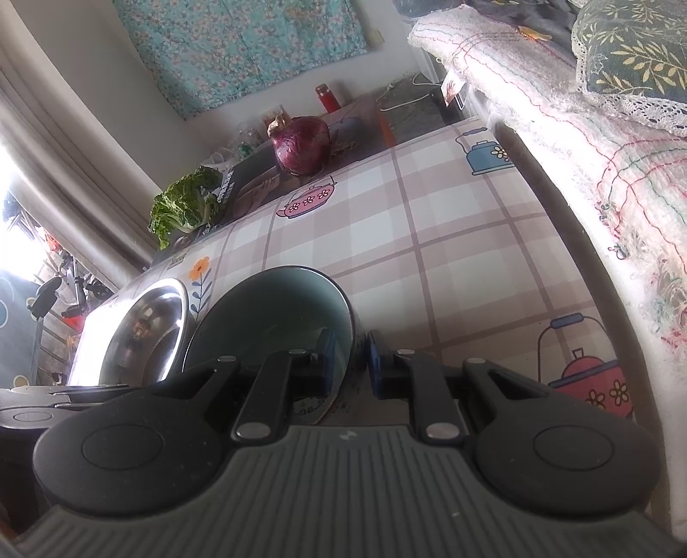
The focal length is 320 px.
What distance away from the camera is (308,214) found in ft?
1.07

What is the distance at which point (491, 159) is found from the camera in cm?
25.5

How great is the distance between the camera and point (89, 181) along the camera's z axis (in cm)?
121.8

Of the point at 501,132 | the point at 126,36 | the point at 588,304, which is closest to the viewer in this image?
the point at 588,304

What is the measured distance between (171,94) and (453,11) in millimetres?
1854

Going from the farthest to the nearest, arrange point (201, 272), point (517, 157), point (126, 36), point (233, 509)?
point (126, 36)
point (201, 272)
point (517, 157)
point (233, 509)

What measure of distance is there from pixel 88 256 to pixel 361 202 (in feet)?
5.39

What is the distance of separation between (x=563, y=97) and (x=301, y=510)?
0.845 feet

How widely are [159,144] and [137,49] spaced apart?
0.69 metres

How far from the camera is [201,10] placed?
1239 millimetres

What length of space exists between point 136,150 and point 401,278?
5.608ft

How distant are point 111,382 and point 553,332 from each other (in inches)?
15.56

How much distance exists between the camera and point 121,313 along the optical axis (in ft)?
1.39

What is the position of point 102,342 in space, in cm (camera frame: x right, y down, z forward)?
(-40.7, 13.9, 40.8)

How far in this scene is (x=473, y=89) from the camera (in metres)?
0.34

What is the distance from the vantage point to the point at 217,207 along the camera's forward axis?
0.55 metres

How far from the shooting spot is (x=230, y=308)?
18.4cm

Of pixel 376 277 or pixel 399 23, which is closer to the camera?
pixel 376 277

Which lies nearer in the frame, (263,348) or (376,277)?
(263,348)

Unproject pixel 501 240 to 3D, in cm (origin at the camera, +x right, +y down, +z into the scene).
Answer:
(10.6, -1.3, 20.2)

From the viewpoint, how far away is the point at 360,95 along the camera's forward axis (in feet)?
5.71

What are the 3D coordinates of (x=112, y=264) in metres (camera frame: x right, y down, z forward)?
(-1.206, 0.023, 1.330)
